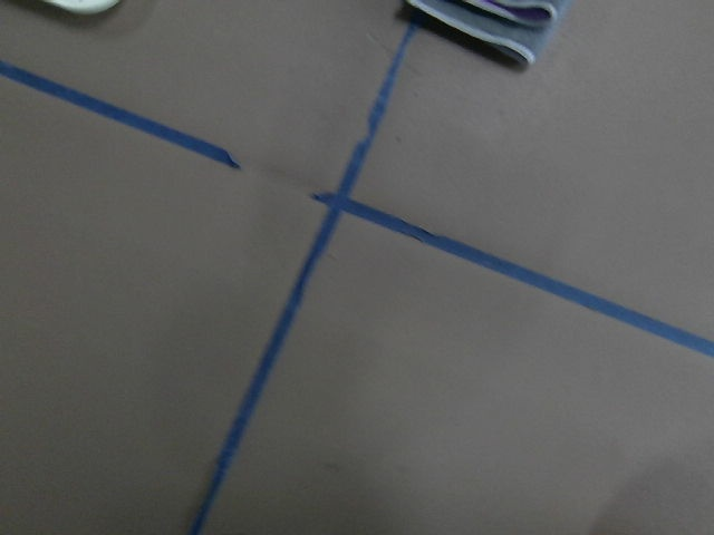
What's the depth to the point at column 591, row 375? 352 mm
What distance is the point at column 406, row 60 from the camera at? 364 mm
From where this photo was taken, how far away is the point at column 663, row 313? 354 mm
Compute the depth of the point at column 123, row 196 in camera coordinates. 361 mm
